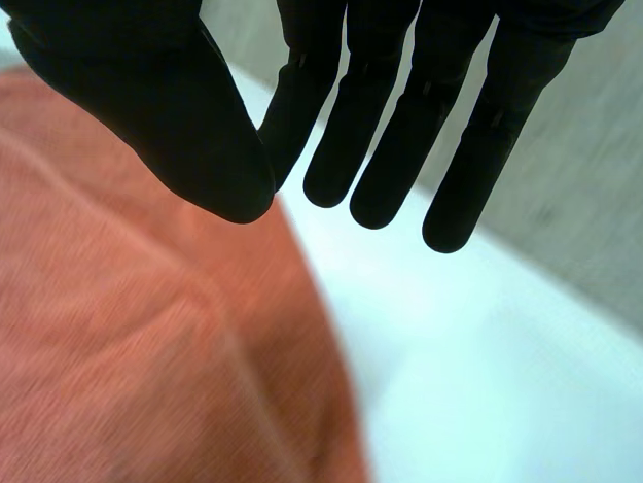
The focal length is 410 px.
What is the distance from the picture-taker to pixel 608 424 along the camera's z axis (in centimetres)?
35.6

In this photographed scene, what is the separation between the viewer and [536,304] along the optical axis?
50.2cm

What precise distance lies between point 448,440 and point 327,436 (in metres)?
0.09

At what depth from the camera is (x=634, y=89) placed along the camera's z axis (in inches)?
19.49

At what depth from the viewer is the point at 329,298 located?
1.099 feet

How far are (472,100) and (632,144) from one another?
0.21 metres

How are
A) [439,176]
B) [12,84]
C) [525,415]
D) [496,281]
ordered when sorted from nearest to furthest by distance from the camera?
1. [525,415]
2. [12,84]
3. [496,281]
4. [439,176]

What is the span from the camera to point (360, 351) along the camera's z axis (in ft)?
0.98

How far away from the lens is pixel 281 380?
25.2 centimetres

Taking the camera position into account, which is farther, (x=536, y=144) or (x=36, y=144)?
(x=536, y=144)

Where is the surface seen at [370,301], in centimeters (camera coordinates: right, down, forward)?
(4.3, 5.2, 35.4)

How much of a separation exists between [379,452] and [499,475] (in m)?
0.09

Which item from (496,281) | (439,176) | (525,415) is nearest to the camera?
(525,415)

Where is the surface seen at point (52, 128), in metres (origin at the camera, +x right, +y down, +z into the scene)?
(-0.253, -0.107, 0.378)

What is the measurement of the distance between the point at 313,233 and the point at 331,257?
3.8 centimetres

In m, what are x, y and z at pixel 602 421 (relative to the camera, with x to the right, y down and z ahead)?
(0.248, 0.159, 0.355)

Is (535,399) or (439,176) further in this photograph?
(439,176)

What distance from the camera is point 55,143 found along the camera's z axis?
36.3cm

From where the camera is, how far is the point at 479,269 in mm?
515

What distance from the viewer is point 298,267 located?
34.1cm

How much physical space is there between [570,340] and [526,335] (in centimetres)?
8.1

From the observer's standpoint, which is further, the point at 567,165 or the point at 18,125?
the point at 567,165

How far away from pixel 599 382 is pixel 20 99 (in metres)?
0.65
